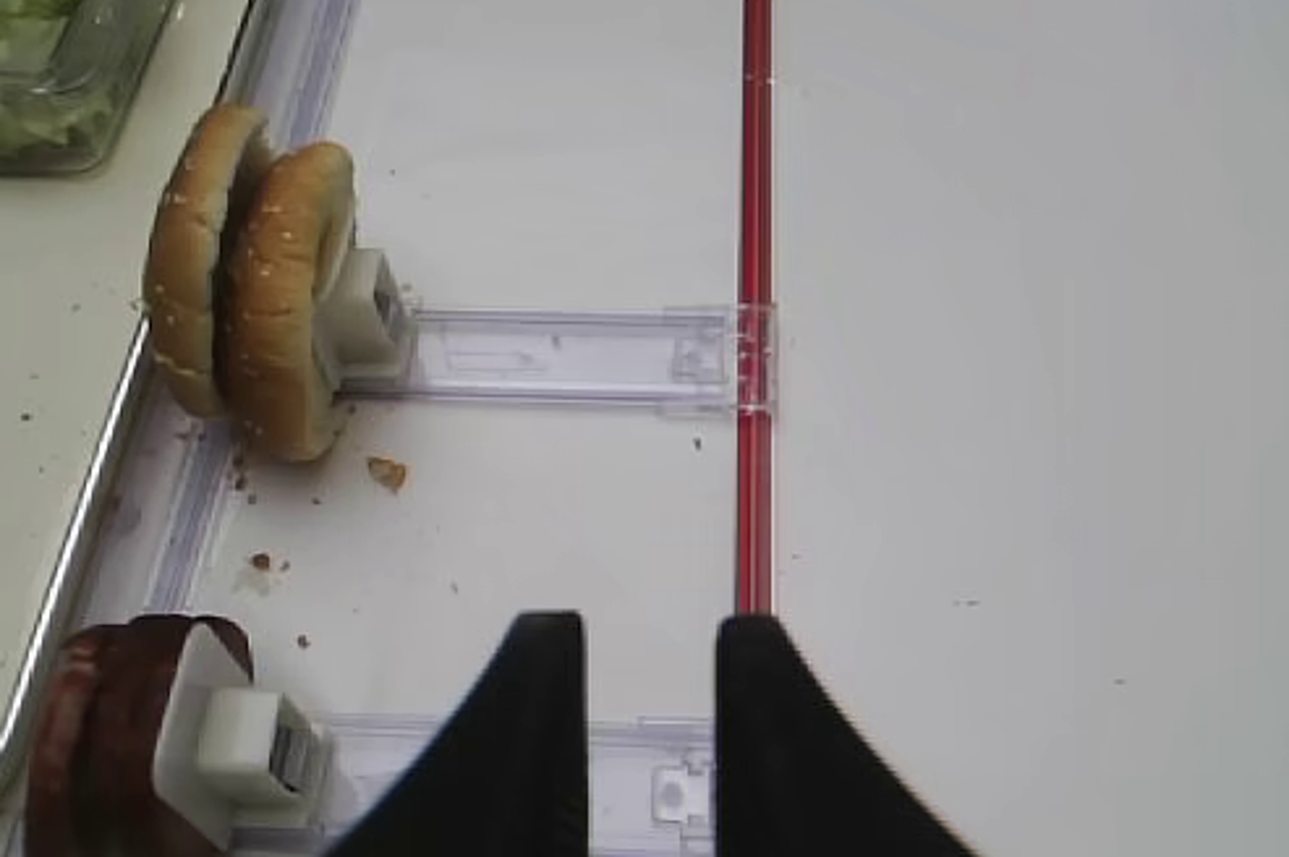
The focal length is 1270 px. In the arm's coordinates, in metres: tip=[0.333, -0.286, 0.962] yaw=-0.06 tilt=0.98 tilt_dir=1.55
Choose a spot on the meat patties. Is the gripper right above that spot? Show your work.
Meat patties: pixel (100, 745)
Going straight down, the gripper lands: below the image
Error right in the image ≈ -0.129 m
Error up in the image ≈ 0.049 m
Image right, in the arm's axes = (cos(yaw), sin(yaw)) = (cos(-0.06), sin(-0.06)) = (0.998, -0.060)
Image up, in the arm's axes = (-sin(yaw), cos(yaw)) = (0.060, 0.998)
Move = error right × image right + error up × image up = -0.129 × (0.998, -0.060) + 0.049 × (0.060, 0.998) = (-0.126, 0.057) m
Target = tip + move = (0.333, -0.286) + (-0.126, 0.057) = (0.207, -0.229) m
Length of the move = √((-0.126)² + 0.057²) = 0.138 m
Lined up (within 0.02 m)? 0.138 ≥ 0.02, so no
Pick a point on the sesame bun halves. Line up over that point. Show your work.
Sesame bun halves: pixel (254, 299)
Going straight down, the gripper lands: below the image
Error right in the image ≈ -0.110 m
Error up in the image ≈ 0.159 m
Image right, in the arm's axes = (cos(yaw), sin(yaw)) = (cos(-0.06), sin(-0.06)) = (0.998, -0.060)
Image up, in the arm's axes = (-sin(yaw), cos(yaw)) = (0.060, 0.998)
Move = error right × image right + error up × image up = -0.110 × (0.998, -0.060) + 0.159 × (0.060, 0.998) = (-0.100, 0.165) m
Target = tip + move = (0.333, -0.286) + (-0.100, 0.165) = (0.233, -0.121) m
Length of the move = √((-0.100)² + 0.165²) = 0.193 m
Already lined up (within 0.02 m)? 0.193 ≥ 0.02, so no
